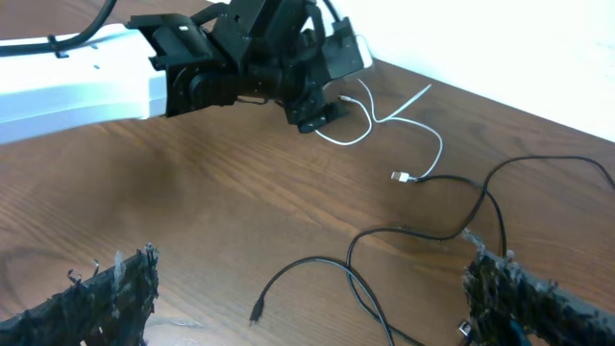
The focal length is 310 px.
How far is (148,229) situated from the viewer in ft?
1.457

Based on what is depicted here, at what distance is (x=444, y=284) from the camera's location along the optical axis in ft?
1.408

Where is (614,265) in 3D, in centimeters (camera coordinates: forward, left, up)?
(45.1, -45.1, -13.7)

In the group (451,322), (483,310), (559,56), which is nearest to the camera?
(483,310)

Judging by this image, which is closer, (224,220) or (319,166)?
(224,220)

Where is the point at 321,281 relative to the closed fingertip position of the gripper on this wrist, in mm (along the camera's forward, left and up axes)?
(329, -23, -114)

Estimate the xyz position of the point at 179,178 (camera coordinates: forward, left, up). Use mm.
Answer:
(479, 193, -10)

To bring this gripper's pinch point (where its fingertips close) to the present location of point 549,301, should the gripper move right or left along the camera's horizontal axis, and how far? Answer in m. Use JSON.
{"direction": "right", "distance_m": 0.051}

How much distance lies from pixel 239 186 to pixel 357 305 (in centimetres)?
23.9

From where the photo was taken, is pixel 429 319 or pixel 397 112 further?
pixel 397 112

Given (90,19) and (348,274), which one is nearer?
(348,274)

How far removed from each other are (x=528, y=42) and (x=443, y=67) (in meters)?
0.129

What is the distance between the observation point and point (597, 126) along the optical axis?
1.757ft

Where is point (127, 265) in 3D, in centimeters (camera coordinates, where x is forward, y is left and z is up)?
(8.7, 5.0, -2.7)

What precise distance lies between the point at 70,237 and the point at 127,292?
0.451 m

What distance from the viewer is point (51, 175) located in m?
0.472

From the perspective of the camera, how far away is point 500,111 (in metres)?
0.563

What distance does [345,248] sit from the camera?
1.461 feet

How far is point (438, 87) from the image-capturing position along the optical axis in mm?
582

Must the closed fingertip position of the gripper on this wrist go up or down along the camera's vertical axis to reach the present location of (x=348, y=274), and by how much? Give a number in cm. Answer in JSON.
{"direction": "down", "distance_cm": 10.6}

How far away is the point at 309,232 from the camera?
0.453 metres

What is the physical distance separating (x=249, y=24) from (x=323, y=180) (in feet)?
0.876

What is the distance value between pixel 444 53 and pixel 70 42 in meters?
0.530

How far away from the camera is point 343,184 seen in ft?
1.601

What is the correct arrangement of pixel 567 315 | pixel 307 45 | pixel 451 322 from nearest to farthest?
pixel 567 315
pixel 307 45
pixel 451 322

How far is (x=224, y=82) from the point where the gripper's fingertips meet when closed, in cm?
23.8

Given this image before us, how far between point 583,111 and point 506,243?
0.914ft
